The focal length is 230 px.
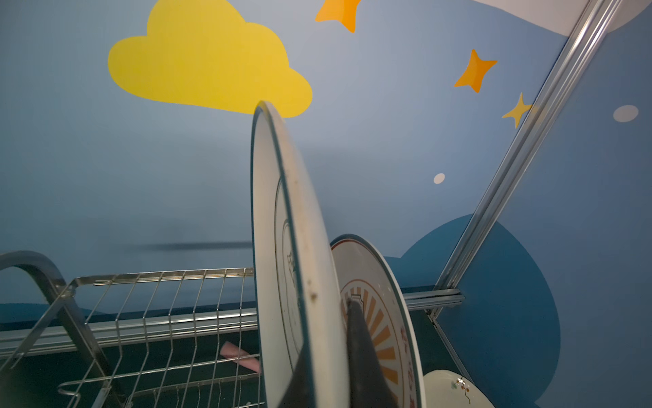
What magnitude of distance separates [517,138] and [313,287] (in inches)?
24.42

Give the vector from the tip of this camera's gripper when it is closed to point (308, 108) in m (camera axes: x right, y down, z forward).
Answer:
(-0.030, -0.167, 0.271)

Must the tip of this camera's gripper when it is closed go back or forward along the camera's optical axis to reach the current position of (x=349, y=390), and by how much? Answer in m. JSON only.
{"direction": "back", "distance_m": 0.034}

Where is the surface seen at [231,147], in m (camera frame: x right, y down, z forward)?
(-0.155, -0.059, 0.366)

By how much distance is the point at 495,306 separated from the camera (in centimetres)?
55.8

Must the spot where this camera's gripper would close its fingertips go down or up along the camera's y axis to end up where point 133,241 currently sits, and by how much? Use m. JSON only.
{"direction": "down", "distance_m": 0.040}

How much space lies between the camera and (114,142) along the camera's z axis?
324 mm

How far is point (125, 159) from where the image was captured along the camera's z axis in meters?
0.339

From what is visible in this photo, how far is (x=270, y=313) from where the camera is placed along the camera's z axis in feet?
0.637

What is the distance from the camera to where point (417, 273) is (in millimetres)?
651

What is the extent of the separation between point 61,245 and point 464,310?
2.925 ft

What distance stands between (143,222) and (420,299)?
66.0cm

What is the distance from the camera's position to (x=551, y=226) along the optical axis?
460 millimetres

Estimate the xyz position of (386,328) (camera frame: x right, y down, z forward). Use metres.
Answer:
(0.046, 0.104, 0.179)

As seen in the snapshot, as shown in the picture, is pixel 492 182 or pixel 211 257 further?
pixel 492 182

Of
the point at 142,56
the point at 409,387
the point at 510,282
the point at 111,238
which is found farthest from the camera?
the point at 510,282

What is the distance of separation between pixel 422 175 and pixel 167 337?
0.605m

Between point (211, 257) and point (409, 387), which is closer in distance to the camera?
point (409, 387)

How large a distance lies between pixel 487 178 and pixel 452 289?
12.49 inches

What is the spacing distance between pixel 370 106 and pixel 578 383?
1.974 ft

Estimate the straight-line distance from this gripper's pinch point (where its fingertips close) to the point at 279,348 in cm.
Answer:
11.5

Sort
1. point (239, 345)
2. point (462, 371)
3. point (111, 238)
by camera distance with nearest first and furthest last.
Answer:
1. point (111, 238)
2. point (239, 345)
3. point (462, 371)

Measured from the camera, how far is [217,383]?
45.7cm

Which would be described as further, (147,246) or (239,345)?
(239,345)

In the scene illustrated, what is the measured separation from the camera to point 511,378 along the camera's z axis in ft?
1.703

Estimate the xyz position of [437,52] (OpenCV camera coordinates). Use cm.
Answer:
(18.0, -20.5, 37.5)

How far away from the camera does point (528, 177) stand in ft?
1.646
